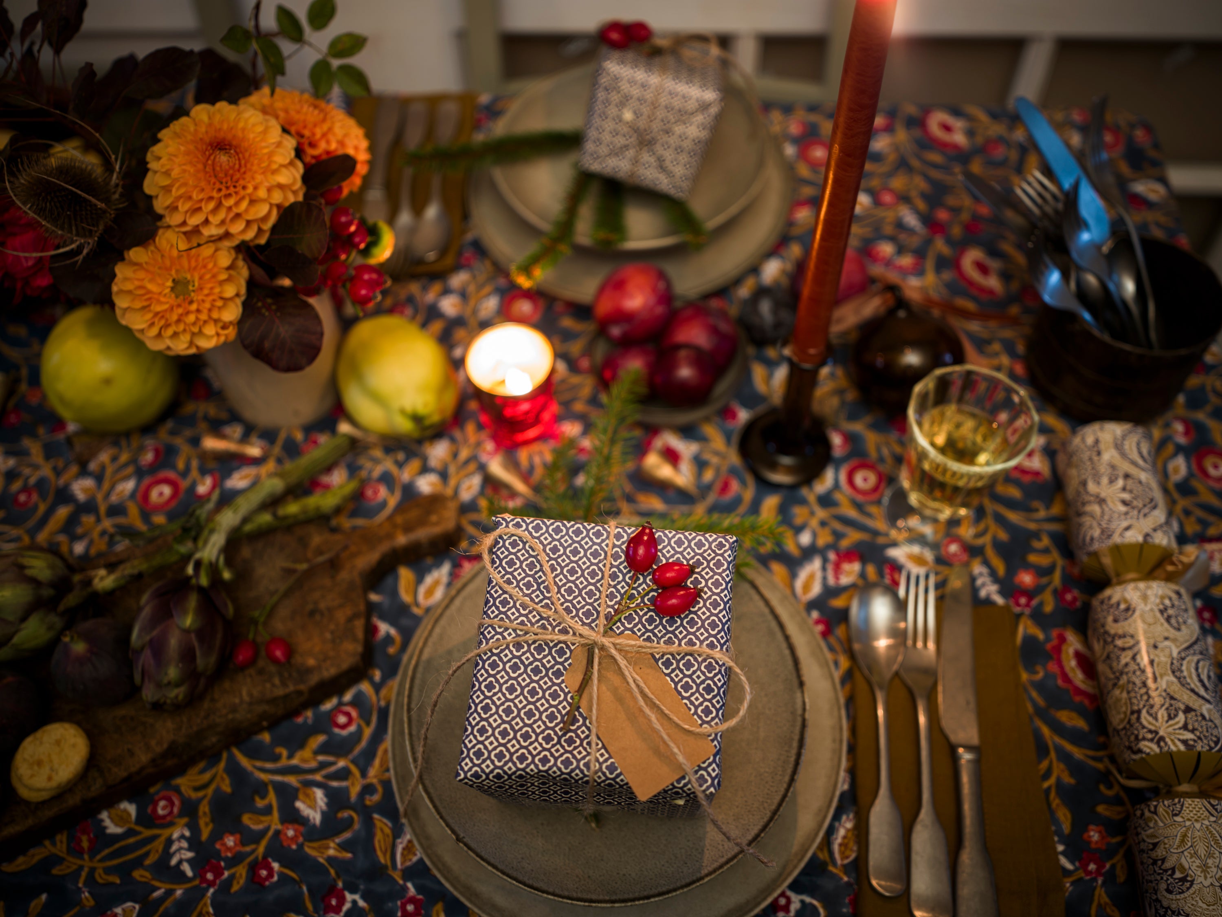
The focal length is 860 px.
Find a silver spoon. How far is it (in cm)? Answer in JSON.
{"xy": [880, 669], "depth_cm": 55.9}
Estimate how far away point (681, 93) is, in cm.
71.0
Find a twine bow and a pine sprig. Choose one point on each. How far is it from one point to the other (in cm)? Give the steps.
Twine bow: pixel (595, 647), depth ~ 43.6 cm
Pine sprig: pixel (493, 150), depth ~ 77.2 cm
Gap across the image ~ 38.3 cm
Depth gap = 77.2 - 43.6 = 33.6 cm
Total distance = sqrt(gap across the image**2 + depth gap**2) = sqrt(38.3**2 + 33.6**2) = 50.9 cm
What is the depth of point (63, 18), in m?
0.514
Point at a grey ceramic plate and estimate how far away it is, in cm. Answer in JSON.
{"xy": [673, 261], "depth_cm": 74.5}
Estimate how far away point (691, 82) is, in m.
0.711
